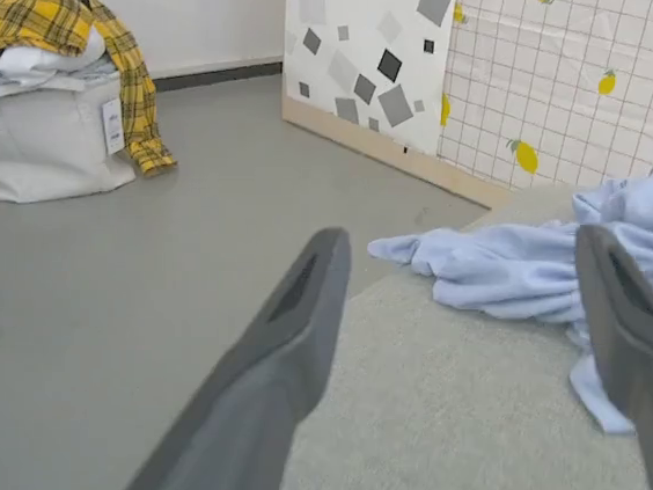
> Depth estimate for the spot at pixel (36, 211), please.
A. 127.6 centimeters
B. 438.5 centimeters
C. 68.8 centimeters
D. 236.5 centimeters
A.
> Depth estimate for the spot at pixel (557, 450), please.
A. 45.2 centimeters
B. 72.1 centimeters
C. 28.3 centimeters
C.
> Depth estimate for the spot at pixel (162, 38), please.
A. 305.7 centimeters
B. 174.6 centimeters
B.
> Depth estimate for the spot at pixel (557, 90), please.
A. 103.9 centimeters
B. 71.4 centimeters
A.
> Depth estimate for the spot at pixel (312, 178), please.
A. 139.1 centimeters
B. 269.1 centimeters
A.
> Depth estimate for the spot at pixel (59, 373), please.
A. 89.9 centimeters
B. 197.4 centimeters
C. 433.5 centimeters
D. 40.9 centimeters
A.
